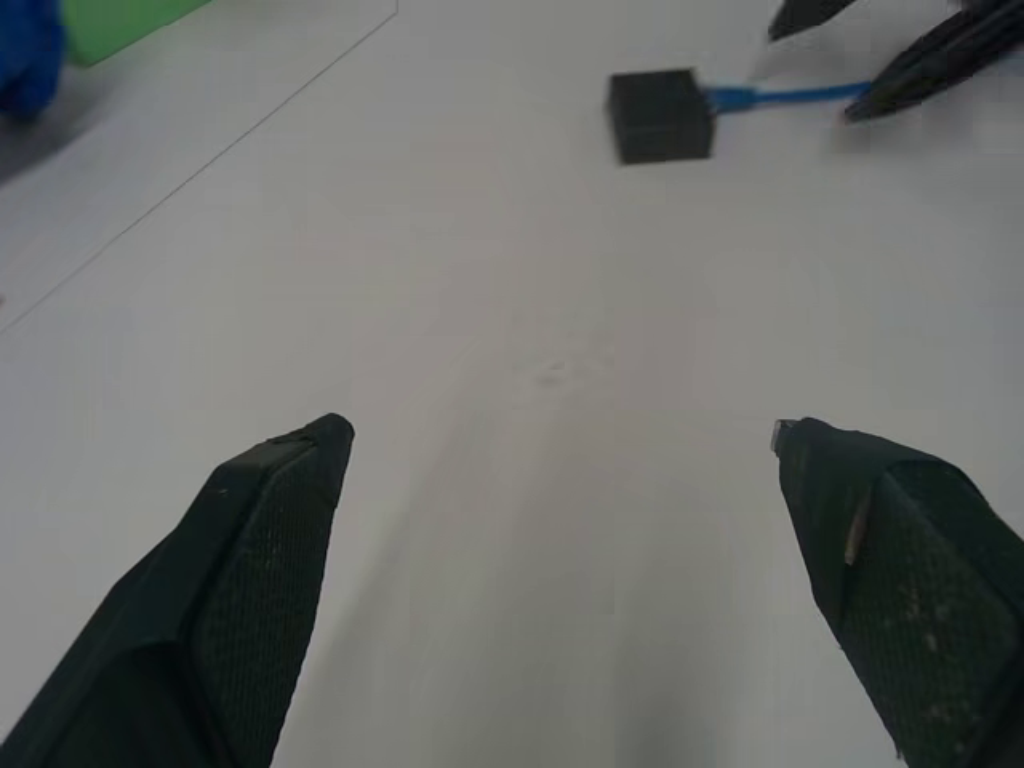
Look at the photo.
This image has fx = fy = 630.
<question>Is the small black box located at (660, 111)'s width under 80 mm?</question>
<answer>yes</answer>
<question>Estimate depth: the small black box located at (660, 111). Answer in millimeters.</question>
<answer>296</answer>
